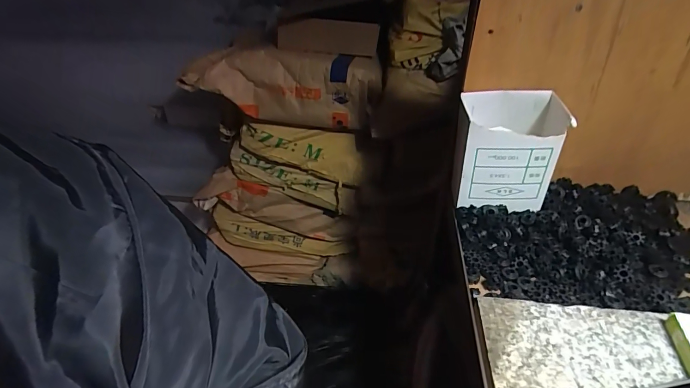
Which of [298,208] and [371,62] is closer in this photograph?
[371,62]

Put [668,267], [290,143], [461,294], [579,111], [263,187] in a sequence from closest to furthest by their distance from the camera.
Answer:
[668,267] → [579,111] → [461,294] → [290,143] → [263,187]

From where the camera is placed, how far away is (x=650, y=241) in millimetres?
468

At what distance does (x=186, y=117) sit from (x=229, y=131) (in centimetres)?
47.5

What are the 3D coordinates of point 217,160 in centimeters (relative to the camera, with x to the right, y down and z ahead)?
(-55.9, -14.5, 159.7)

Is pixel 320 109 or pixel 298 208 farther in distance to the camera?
pixel 298 208

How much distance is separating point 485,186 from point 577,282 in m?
0.155

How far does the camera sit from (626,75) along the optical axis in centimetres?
46.2

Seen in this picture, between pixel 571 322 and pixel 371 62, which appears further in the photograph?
pixel 371 62

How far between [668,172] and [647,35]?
0.759 ft

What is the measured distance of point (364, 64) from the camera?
94.4cm

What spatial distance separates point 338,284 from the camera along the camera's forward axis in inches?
51.86

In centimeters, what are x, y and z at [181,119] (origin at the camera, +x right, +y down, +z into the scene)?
(-71.1, -32.5, 158.9)

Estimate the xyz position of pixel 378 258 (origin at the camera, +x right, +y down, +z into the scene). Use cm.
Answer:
(11.4, 22.5, 126.2)

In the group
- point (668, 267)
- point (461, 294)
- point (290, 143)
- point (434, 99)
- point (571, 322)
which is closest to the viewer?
point (571, 322)

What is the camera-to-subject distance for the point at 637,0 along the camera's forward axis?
1.363 ft

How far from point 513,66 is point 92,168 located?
0.487 m

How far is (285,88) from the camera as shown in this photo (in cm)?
93.8

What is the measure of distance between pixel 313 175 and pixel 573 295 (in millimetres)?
811

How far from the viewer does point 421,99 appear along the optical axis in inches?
36.44

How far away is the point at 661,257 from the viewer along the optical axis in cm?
44.9

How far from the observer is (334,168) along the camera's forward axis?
1061mm

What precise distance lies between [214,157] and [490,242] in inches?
53.97
